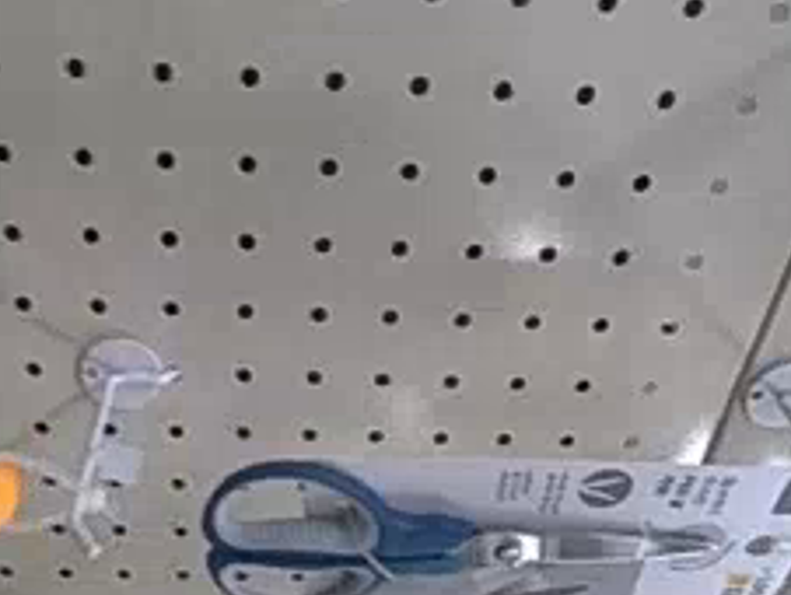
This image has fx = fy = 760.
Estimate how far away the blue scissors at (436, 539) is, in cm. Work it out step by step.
Physical size ≈ 16.6 cm
Opposite edges: (211, 539), (708, 539)
Apparent size = 708 − 211 = 497 px
Depth = focal length × physical size ÷ apparent size = 760 × 16.6 ÷ 497 = 25.4 cm
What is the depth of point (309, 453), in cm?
34.0
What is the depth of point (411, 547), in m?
0.241
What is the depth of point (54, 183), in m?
0.272
